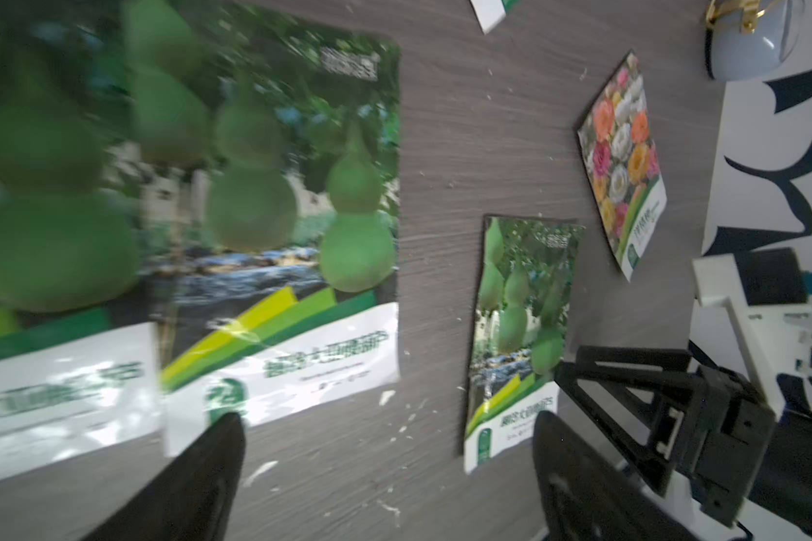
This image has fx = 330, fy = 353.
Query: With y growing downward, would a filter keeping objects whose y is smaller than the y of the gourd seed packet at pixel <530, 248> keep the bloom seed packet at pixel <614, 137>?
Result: yes
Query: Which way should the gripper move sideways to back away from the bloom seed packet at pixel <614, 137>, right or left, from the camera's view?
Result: left
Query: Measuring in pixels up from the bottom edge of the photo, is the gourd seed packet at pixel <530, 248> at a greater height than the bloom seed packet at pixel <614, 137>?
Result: no
